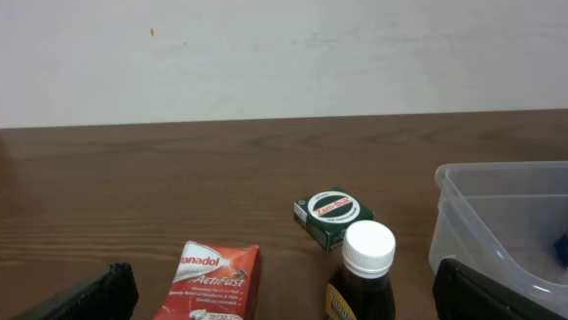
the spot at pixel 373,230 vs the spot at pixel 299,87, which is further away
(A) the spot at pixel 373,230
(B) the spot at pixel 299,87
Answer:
(B)
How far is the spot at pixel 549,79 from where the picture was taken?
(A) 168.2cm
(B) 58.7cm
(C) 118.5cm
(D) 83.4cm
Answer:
(B)
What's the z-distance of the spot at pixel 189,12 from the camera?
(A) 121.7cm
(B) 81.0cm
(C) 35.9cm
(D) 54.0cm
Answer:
(D)
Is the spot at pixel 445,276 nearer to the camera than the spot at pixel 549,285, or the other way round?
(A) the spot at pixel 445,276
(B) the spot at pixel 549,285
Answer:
(A)
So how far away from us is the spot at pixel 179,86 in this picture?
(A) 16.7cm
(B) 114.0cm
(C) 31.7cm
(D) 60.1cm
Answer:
(D)
